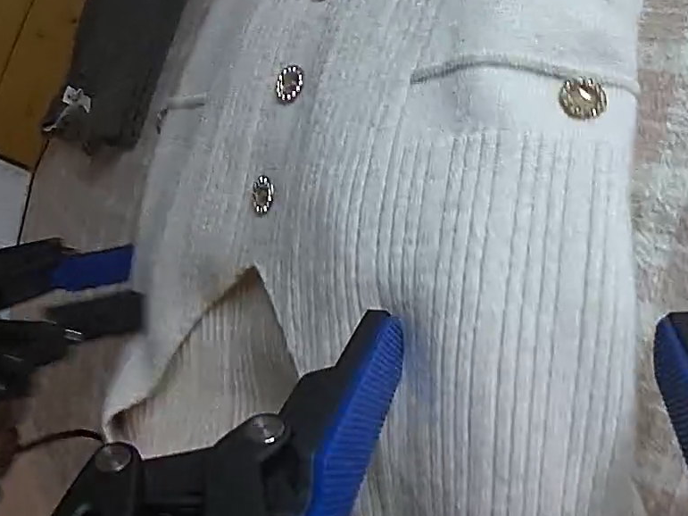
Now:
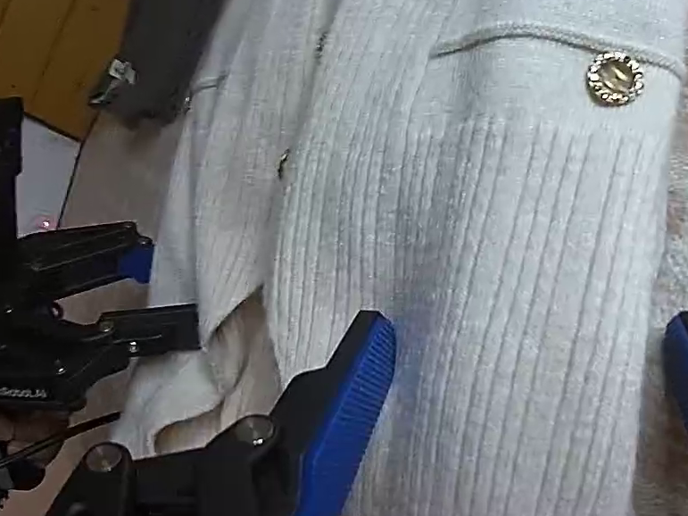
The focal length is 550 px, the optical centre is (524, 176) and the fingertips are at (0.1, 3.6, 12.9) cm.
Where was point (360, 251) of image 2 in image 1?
[356, 255]
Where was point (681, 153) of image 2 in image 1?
[636, 159]
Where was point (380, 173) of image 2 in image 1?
[371, 184]
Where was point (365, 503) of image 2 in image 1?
[394, 491]
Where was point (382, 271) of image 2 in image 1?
[380, 278]
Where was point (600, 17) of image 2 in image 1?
[565, 47]
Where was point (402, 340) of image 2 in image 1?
[409, 334]
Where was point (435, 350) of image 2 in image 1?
[452, 336]
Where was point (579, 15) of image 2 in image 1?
[548, 46]
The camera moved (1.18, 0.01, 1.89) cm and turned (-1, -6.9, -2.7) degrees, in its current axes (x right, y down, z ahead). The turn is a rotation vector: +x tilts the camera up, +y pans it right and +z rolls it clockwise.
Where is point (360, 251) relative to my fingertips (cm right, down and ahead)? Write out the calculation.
Match in image 1: (356, 255)
Lens distortion: small
Without the rotation = (356, 255) rotated by (1, 6.9, 2.7) degrees = (423, 237)
Shift in x = 423 − 360 = 63 px
Pixels from centre = 423 − 524 = -101 px
Depth = (focal length × move right − pixels from centre × move ahead) / shift = (550 × 1.18 − (-101) × 1.89) / 63 = (649 − (-190.89)) / 63 = 839.89 / 63 = 13.3 cm
Right of the camera ≈ -4.1 cm
Down from the camera ≈ 1.9 cm
From the fingertips = (right, down, depth) − fingertips = (-4.1, 1.9, 13.3) − (0.1, 3.6, 12.9) = (-4.2, -1.7, 0.4) cm
Would closing now pinch that exact spot? maybe
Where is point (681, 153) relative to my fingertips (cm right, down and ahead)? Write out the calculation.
Match in image 1: (636, 159)
Lens distortion: too large to triangulate
Estimated depth ≈ 13.3 cm
Right of the camera = (x − centre x) × depth / focal length = (681 − 524) × 13.3 / 550 = 3.8 cm
Down from the camera = (y − centre y) × depth / focal length = (153 − 176) × 13.3 / 550 = -0.6 cm
From the fingertips = (right, down, depth) − fingertips = (3.8, -0.6, 13.3) − (0.1, 3.6, 12.9) = (3.7, -4.2, 0.4) cm
Would closing now pinch that exact spot? no
